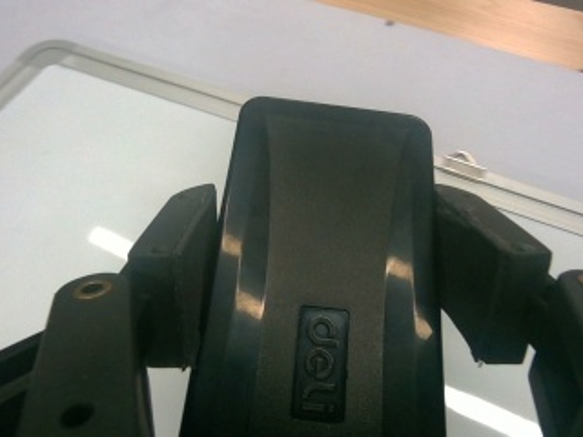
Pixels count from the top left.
What's the z-distance of the black eraser at (327, 301) from the camera in inches? Number only.
2.9
Find the real distance, not the image one, between the spot at (467, 377) and the black eraser at (327, 301). Measure in inches. Number only.
4.2
For this image, is the camera closer to the spot at (97, 68) or not, when compared with the spot at (370, 210)? Answer yes or no.
no
How far back from the lens is the spot at (452, 113) in inches? Number only.
8.8
How far does the spot at (354, 111) lie from the point of view of this shot in inches? Number only.
3.5
please estimate depth for the spot at (232, 390)
Measure in inches. Number only.
2.7
